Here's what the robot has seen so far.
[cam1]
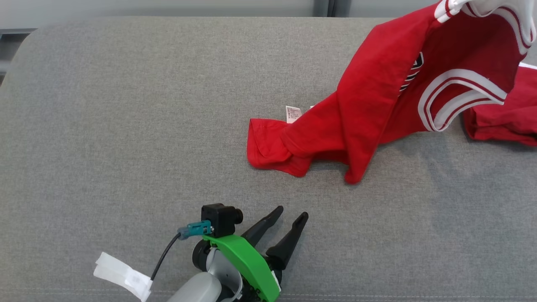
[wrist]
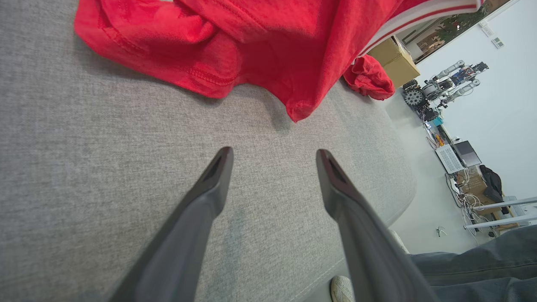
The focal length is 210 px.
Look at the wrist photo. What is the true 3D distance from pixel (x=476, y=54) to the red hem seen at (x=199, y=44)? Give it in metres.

3.451 meters

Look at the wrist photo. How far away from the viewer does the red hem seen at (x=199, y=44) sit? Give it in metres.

0.135 meters

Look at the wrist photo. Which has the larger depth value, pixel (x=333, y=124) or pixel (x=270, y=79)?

Pixel (x=333, y=124)

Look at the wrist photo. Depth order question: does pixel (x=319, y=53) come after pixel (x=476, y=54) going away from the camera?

No

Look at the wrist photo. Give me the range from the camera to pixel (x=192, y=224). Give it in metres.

0.070 meters

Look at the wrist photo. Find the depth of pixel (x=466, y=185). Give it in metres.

2.044 meters

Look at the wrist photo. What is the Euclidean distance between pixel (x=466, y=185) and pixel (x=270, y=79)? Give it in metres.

2.744 meters

